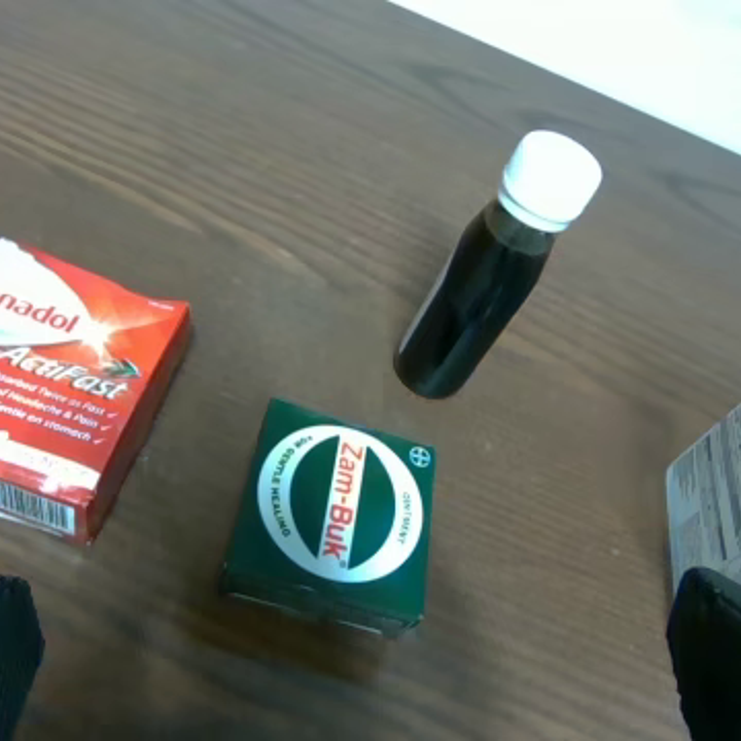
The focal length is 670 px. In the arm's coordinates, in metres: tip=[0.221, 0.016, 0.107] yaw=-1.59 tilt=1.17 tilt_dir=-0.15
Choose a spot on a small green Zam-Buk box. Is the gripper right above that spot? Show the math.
Small green Zam-Buk box: at (326, 562)
Spot straight below the gripper: below the picture
Offset right in the picture ≈ 0.027 m
Offset up in the picture ≈ 0.050 m
Picture right, in the arm's axes = (cos(yaw), sin(yaw)) = (cos(-1.59), sin(-1.59)) = (-0.019, -1.000)
Picture up, in the arm's axes = (-sin(yaw), cos(yaw)) = (1.000, -0.019)
Move = offset right · picture right + offset up · picture up = 0.027 · (-0.019, -1.000) + 0.050 · (1.000, -0.019) = (0.049, -0.028) m
Target = tip + move = (0.221, 0.016) + (0.049, -0.028) = (0.270, -0.012) m
Distance to move = √(0.049² + (-0.028)²) = 0.056 m
Lined up (within 0.02 m)? 0.056 ≥ 0.02, so no
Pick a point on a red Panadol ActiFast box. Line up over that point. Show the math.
Red Panadol ActiFast box: at (1, 422)
Spot straight below the gripper: below the picture
Offset right in the picture ≈ -0.073 m
Offset up in the picture ≈ 0.077 m
Picture right, in the arm's axes = (cos(yaw), sin(yaw)) = (cos(-1.59), sin(-1.59)) = (-0.019, -1.000)
Picture up, in the arm's axes = (-sin(yaw), cos(yaw)) = (1.000, -0.019)
Move = offset right · picture right + offset up · picture up = -0.073 · (-0.019, -1.000) + 0.077 · (1.000, -0.019) = (0.078, 0.072) m
Target = tip + move = (0.221, 0.016) + (0.078, 0.072) = (0.299, 0.088) m
Distance to move = √(0.078² + 0.072²) = 0.106 m
Lined up already (within 0.02 m)? 0.106 ≥ 0.02, so no
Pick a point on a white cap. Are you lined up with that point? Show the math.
White cap: at (550, 173)
Spot straight below the gripper: below the picture
Offset right in the picture ≈ 0.075 m
Offset up in the picture ≈ 0.154 m
Picture right, in the arm's axes = (cos(yaw), sin(yaw)) = (cos(-1.59), sin(-1.59)) = (-0.019, -1.000)
Picture up, in the arm's axes = (-sin(yaw), cos(yaw)) = (1.000, -0.019)
Move = offset right · picture right + offset up · picture up = 0.075 · (-0.019, -1.000) + 0.154 · (1.000, -0.019) = (0.153, -0.078) m
Target = tip + move = (0.221, 0.016) + (0.153, -0.078) = (0.374, -0.062) m
Distance to move = √(0.153² + (-0.078)²) = 0.172 m
Lined up (within 0.02 m)? 0.172 ≥ 0.02, so no
